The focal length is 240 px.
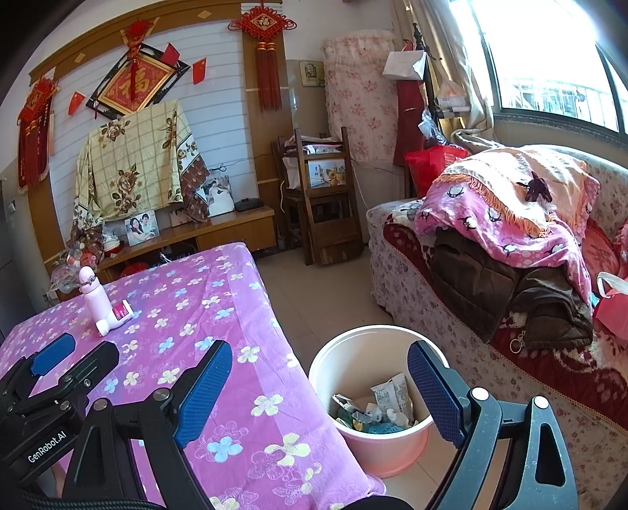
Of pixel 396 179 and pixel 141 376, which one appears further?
pixel 396 179

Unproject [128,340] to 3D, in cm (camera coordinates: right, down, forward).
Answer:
(-41.8, 13.7, 40.5)

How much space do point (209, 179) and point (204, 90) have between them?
74.0 cm

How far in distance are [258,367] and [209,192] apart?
5.354 ft

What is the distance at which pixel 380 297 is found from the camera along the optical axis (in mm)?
1097

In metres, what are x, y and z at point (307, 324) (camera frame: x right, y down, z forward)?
(-0.041, 0.215, 1.128)

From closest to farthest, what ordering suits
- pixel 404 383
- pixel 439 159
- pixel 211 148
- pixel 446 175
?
pixel 404 383 → pixel 446 175 → pixel 439 159 → pixel 211 148

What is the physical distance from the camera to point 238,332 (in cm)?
41.9

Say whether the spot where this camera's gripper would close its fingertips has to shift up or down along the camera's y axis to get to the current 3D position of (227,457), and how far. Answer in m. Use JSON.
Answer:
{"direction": "down", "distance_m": 0.170}

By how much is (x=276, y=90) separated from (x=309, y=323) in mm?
1708

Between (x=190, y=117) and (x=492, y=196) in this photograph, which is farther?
(x=190, y=117)

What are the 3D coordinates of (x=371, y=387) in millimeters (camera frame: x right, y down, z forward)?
(141, 282, 570)

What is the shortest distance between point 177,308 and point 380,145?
5.234 ft

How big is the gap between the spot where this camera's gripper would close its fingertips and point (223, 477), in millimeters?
218

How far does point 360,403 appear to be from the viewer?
573 millimetres

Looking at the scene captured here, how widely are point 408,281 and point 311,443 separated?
705mm

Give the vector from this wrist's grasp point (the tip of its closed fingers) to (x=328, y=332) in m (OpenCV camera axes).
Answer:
(0.051, 0.204, 0.928)

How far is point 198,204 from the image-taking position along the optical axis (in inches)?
57.97

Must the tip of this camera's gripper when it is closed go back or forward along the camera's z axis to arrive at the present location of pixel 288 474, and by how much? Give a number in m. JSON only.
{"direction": "forward", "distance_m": 0.064}

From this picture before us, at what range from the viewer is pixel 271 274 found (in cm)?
160.7

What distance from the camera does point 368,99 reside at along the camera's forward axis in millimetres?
1319

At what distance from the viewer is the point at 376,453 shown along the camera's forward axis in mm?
373

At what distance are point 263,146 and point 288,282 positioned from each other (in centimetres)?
107.5

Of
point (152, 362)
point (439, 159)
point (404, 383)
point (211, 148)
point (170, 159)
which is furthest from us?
point (211, 148)

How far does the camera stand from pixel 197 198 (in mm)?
1447

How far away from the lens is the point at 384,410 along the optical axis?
507 millimetres

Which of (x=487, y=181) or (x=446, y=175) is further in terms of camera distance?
(x=446, y=175)
